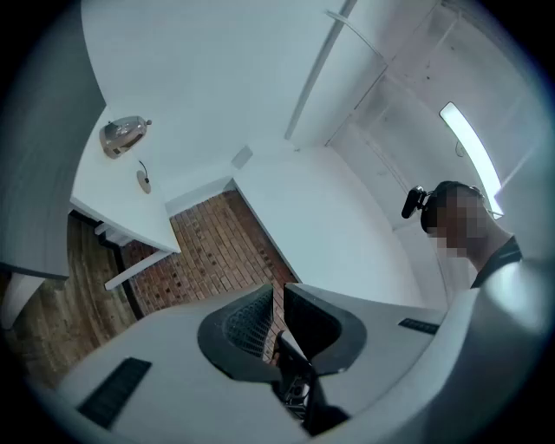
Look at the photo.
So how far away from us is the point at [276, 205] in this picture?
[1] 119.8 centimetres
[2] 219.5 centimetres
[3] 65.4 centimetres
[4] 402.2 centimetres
1
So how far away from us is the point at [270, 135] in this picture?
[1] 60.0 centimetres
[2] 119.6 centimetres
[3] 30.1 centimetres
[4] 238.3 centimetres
2
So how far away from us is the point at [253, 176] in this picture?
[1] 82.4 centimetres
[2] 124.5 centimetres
2
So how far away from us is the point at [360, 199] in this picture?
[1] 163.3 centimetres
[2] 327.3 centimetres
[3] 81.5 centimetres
1
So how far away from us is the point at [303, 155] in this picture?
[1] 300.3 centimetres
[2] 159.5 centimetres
2
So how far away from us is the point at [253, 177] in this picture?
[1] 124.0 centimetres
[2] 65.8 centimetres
1
